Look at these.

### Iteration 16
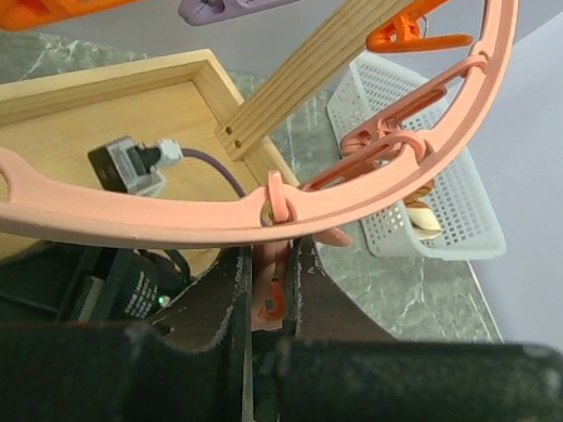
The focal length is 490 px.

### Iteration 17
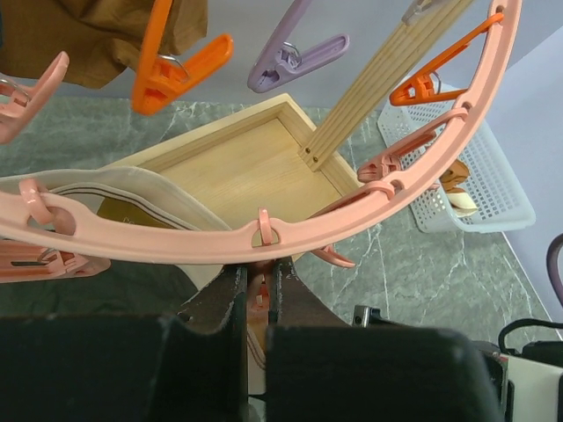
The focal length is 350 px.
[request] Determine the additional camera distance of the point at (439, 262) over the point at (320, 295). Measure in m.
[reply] Approx. 0.143 metres
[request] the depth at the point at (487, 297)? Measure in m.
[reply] Approx. 0.684 metres
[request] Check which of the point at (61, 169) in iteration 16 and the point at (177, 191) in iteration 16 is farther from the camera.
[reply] The point at (177, 191) in iteration 16
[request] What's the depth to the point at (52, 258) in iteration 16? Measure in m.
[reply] Approx. 0.326 metres
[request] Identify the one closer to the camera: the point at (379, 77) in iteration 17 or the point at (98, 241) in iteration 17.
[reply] The point at (98, 241) in iteration 17
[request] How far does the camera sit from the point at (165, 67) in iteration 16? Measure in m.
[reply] Approx. 0.570 metres
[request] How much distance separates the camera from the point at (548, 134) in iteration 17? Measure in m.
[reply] Approx. 0.755 metres
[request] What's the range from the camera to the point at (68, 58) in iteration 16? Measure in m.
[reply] Approx. 0.552 metres
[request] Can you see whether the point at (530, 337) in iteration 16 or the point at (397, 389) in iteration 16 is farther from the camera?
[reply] The point at (530, 337) in iteration 16
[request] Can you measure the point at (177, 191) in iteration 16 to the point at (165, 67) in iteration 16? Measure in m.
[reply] Approx. 0.145 metres
